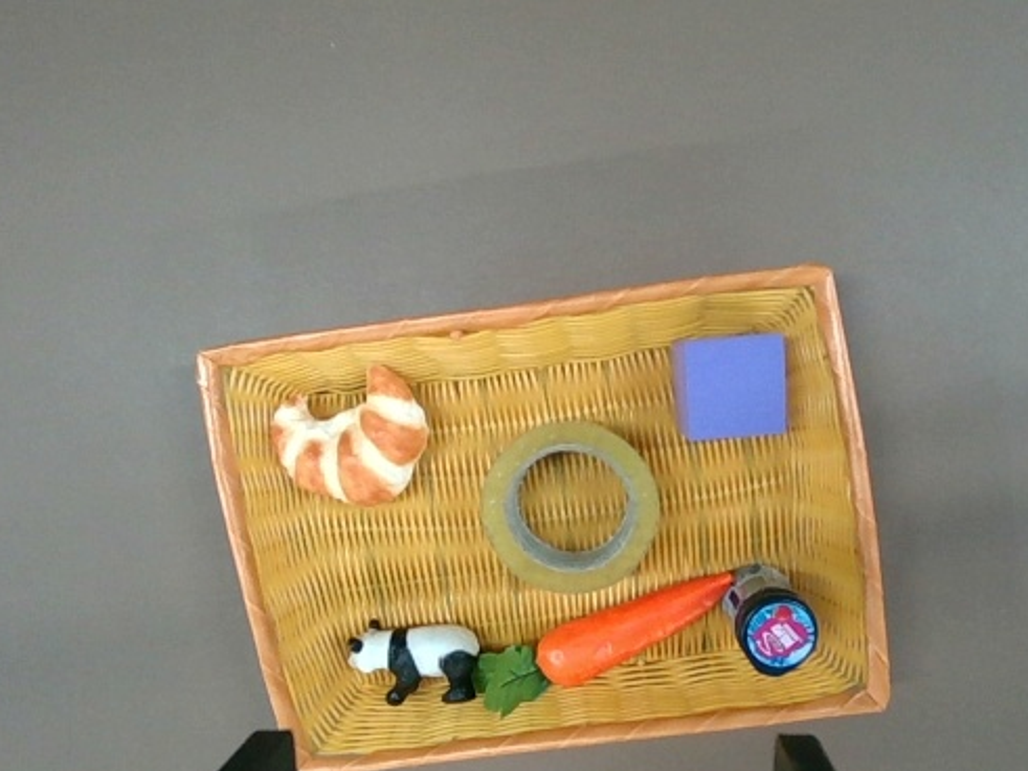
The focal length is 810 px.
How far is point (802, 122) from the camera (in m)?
0.538
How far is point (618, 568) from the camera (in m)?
0.522
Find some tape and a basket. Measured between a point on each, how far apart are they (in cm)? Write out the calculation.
Tape: at (545, 566), depth ≈ 52.1 cm
Basket: at (325, 566), depth ≈ 56.7 cm
Gap in the image plane ≈ 15.6 cm
Depth gap = 56.7 − 52.1 = 4.6 cm
Straight-line distance = √(gap in the image plane² + depth gap²) = √(15.6² + 4.6²) = 16.3 cm
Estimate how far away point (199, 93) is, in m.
0.540
